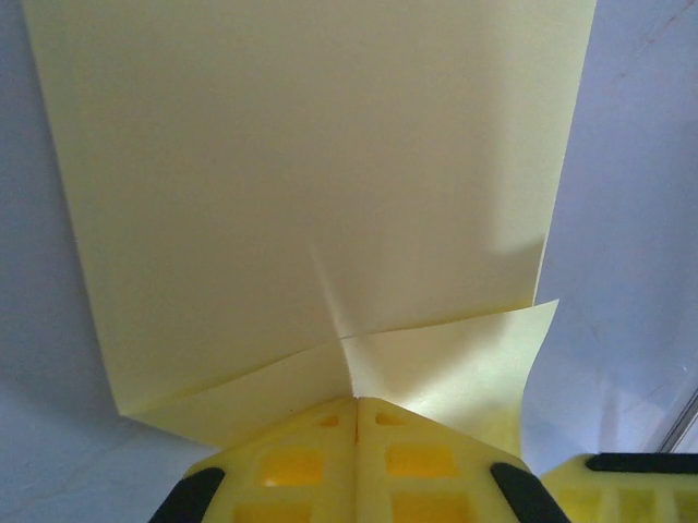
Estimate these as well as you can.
- Which is nearer to us in this shot, the spot at pixel (624, 179) or the spot at pixel (212, 226)?
- The spot at pixel (212, 226).
- What's farther from the viewpoint: the spot at pixel (419, 328) or the spot at pixel (180, 278)?
- the spot at pixel (419, 328)
- Quick one: depth of the spot at pixel (247, 302) (inches)?
- Approximately 2.8 in.
